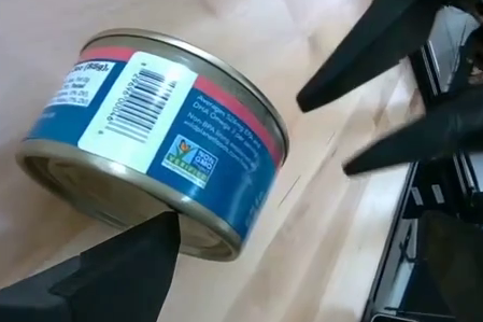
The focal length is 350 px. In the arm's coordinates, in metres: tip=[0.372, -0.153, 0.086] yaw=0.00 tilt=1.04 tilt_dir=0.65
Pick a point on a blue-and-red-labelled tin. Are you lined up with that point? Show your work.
Blue-and-red-labelled tin: pixel (156, 138)
Where the gripper would land if lowered straight down: (137, 229)
Error right in the image ≈ -0.042 m (measured parallel to the ground, though from here the point appears right of the landing spot)
Error up in the image ≈ 0.022 m
Image right, in the arm's axes = (cos(yaw), sin(yaw)) = (cos(0.00), sin(0.00)) = (1.000, 0.000)
Image up, in the arm's axes = (-sin(yaw), cos(yaw)) = (0.000, 1.000)
Move = error right * image right + error up * image up = -0.042 * (1.000, 0.000) + 0.022 * (0.000, 1.000) = (-0.042, 0.022) m
Target = tip + move = (0.372, -0.153) + (-0.042, 0.022) = (0.330, -0.131) m
Length of the move = sqrt((-0.042)^2 + 0.022^2) = 0.047 m
Lined up (within 0.02 m)? 0.047 >= 0.02, so no
